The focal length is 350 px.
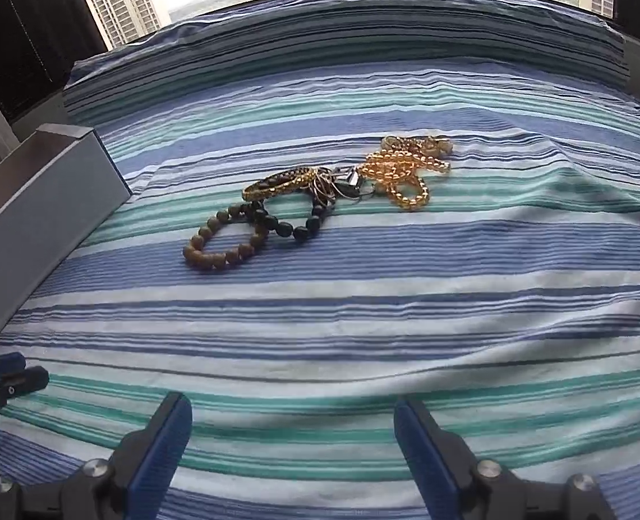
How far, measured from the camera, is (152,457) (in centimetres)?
7.3

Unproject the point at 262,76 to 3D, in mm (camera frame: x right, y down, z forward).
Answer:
(-95, -331, 568)

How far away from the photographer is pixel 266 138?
15.72 inches

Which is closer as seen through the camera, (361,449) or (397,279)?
(361,449)

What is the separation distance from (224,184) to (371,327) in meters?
0.221

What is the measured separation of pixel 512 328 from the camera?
19.7cm

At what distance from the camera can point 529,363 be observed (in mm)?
179

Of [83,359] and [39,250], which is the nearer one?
[83,359]

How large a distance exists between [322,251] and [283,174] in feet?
0.329

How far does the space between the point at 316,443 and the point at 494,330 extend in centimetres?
12.7

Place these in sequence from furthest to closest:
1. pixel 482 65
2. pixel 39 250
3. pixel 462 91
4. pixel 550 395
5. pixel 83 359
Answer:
pixel 482 65 > pixel 462 91 > pixel 39 250 > pixel 83 359 > pixel 550 395

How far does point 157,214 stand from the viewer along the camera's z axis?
338 mm

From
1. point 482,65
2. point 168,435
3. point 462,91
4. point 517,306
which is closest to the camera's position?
point 168,435

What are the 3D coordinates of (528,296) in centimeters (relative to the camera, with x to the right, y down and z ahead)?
(14.2, 2.1, 20.9)

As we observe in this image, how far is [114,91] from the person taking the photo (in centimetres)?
59.4

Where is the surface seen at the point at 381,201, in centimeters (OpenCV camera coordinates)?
(5.2, -5.0, 29.3)

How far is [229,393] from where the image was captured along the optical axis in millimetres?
199

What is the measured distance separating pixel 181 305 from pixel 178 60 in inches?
21.42

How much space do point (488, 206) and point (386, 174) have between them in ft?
0.299

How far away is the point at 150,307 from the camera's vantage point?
257 millimetres

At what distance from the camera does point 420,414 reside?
98mm

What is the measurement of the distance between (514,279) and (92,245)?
0.400 m

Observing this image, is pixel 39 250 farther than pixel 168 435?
Yes
